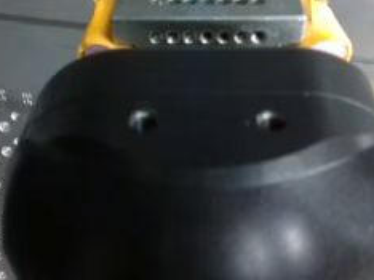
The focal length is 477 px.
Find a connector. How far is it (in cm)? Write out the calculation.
Location: (208, 27)
Endpoints: (116, 9), (301, 9)
Span in pixels = 301 - 116 = 185 px
True span ~ 4.7 cm
Distance = focal length * true span / span in pixels = 477 * 4.7 / 185 = 12.1 cm
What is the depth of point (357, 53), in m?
0.255
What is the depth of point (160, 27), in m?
0.119
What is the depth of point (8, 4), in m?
0.305
